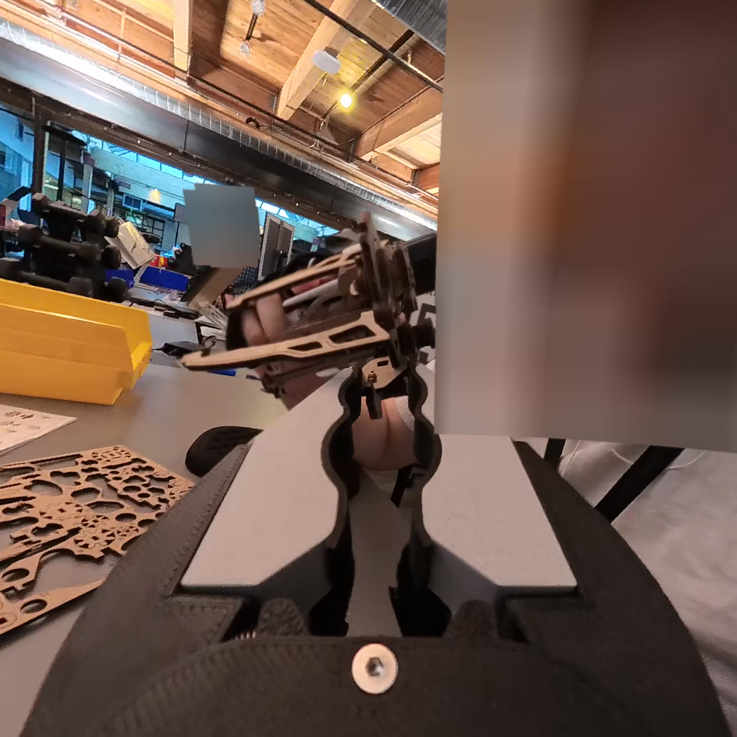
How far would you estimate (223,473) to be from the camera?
0.086 metres

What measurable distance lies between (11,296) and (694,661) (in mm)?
789

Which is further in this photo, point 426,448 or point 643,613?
point 426,448

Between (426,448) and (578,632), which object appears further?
(426,448)

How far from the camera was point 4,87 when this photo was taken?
5.316 metres

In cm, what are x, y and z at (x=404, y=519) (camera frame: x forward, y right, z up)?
(38.6, 4.0, -16.2)

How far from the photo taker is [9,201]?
445.6 cm

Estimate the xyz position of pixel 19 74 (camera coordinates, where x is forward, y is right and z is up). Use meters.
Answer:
(4.978, -3.990, 3.318)

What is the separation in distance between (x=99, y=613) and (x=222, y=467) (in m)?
0.034

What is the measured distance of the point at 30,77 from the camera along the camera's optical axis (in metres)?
5.016

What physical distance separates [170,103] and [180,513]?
21.454 feet

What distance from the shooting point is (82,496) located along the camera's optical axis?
0.990 feet

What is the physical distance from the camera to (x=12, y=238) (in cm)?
446.7

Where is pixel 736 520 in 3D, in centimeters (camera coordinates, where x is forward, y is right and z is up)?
(20.4, 21.5, -9.0)

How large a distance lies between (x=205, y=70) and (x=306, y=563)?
22.907 ft

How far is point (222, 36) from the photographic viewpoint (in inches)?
192.82

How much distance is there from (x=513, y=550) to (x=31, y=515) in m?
0.326

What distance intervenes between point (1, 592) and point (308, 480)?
233 millimetres

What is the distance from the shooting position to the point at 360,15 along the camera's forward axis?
3.301 m

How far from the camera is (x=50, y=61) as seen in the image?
16.477 ft
